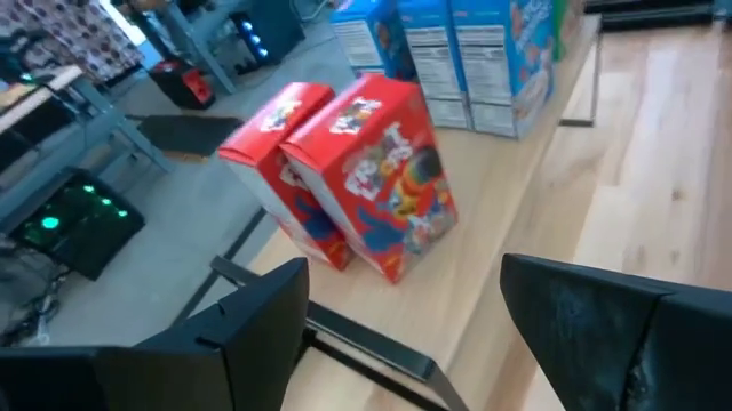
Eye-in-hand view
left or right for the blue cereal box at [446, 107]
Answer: Right, I think.
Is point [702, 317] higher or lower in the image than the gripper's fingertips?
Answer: In the image, point [702, 317] appears lower than the gripper's fingertips.
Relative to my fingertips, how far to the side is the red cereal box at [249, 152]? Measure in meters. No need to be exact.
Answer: Best guess: 0.08 meters to the left.
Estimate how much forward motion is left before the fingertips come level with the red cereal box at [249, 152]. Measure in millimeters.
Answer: 115 millimeters in the pointing direction.
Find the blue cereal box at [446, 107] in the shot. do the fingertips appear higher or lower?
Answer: In the shot, the fingertips appear lower than the blue cereal box at [446, 107].
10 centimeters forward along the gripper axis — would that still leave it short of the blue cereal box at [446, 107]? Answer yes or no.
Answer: Yes
